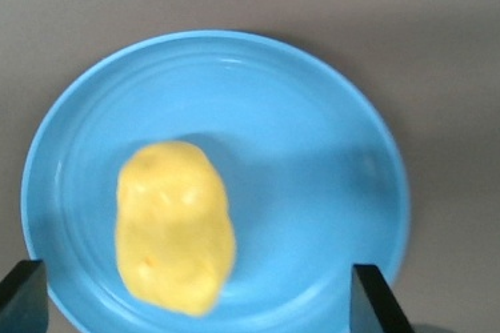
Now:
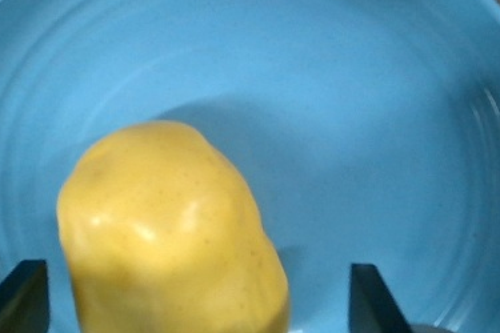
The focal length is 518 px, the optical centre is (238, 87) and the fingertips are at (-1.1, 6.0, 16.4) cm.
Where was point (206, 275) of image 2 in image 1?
[193, 228]
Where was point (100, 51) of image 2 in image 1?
[153, 94]
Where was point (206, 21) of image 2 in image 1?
[214, 89]
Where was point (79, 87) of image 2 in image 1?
[137, 111]
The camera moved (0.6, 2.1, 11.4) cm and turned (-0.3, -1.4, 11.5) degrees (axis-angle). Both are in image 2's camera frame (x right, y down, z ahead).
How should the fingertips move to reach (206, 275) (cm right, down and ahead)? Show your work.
Match in image 1: (193, 228)
Lens distortion: small
Corrected for the turn = (193, 228) rotated by (0.3, 1.4, -11.5) degrees = (234, 230)
Disparity in y = 230 - 275 = -45 px
Pixels from centre = 230 - 87 = 143 px
Depth = (focal length * move down - pixels from centre * move ahead) / disparity = (518 * 2.1 - 143 * 11.4) / (-45) = (1087.8 - 1630.2) / (-45) = -542.4 / (-45) = 12.1 cm
Right of the camera = (x - centre x) * depth / focal length = (206 - 238) * 12.1 / 518 = -0.7 cm
Down from the camera = (y - centre y) * depth / focal length = (275 - 87) * 12.1 / 518 = 4.4 cm
Offset = (right, down, depth) - fingertips = (-0.7, 4.4, 12.1) - (-1.1, 6.0, 16.4) = (0.4, -1.6, -4.3) cm
Between the fingers? no
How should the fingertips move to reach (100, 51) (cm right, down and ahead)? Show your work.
Match in image 1: (153, 94)
Lens distortion: small
Corrected for the turn = (153, 94) rotated by (0.3, 1.4, -11.5) degrees = (169, 107)
Disparity in x = 169 - 100 = 69 px
Pixels from centre = 169 - 238 = -69 px
Depth = (focal length * move right - pixels from centre * move ahead) / disparity = (518 * 0.6 - (-69) * 11.4) / 69 = (310.8 - (-786.6)) / 69 = 1097.4 / 69 = 15.9 cm
Right of the camera = (x - centre x) * depth / focal length = (100 - 238) * 15.9 / 518 = -4.2 cm
Down from the camera = (y - centre y) * depth / focal length = (51 - 87) * 15.9 / 518 = -1.1 cm
Offset = (right, down, depth) - fingertips = (-4.2, -1.1, 15.9) - (-1.1, 6.0, 16.4) = (-3.1, -7.1, -0.5) cm
Between the fingers? no
